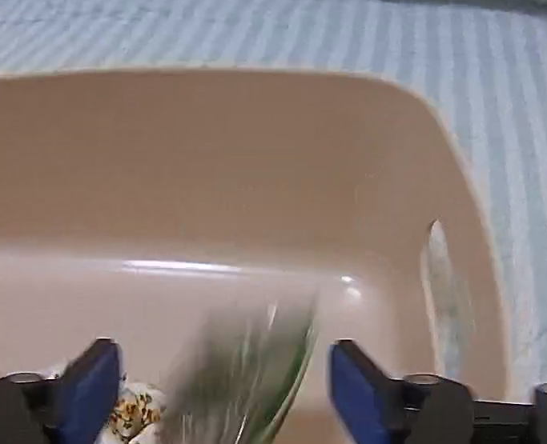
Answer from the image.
How far is the spot at pixel 43,192 from me, looking through this camera?
Looks like 12.2 inches.
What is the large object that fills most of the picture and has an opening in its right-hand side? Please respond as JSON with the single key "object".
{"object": "tan plastic basin"}
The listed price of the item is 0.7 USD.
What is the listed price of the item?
The listed price of the item is 0.7 USD.
how far apart the point at 133,426 and the tan plastic basin at 155,149
It comes to 5.3 inches.
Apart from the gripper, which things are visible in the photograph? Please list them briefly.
Tan basin, striped cloth, blurred green item, white speckled item
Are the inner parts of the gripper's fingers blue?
Yes, they are blue.
